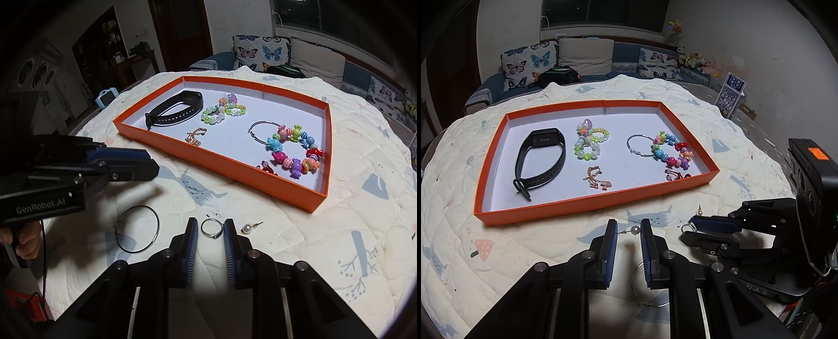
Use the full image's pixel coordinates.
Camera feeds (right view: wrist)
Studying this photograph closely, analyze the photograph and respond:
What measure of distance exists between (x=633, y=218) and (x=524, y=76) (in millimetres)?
1721

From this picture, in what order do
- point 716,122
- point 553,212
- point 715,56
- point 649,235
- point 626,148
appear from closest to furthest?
point 649,235 < point 553,212 < point 626,148 < point 716,122 < point 715,56

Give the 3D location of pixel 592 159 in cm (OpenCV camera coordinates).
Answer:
(-4.9, -2.9, 20.4)

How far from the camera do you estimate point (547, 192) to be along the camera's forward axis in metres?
0.164

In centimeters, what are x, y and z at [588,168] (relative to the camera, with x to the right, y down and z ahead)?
(-5.1, -1.7, 19.5)

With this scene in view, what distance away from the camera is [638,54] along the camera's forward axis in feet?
5.091

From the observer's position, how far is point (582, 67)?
52.10 inches

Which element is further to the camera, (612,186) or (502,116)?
(502,116)

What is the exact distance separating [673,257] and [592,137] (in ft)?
0.636

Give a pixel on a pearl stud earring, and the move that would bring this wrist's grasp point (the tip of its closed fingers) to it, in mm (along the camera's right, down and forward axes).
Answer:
(635, 230), offset (5, 10, 13)

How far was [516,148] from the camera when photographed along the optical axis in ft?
0.632

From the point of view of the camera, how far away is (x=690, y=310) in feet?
0.139

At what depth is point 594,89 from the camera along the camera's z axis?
34.4 centimetres

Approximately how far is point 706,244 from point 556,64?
1.877 metres

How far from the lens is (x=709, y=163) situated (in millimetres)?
212

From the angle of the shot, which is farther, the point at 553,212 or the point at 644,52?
the point at 644,52

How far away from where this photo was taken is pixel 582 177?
0.185 m

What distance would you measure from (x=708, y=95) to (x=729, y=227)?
602 millimetres
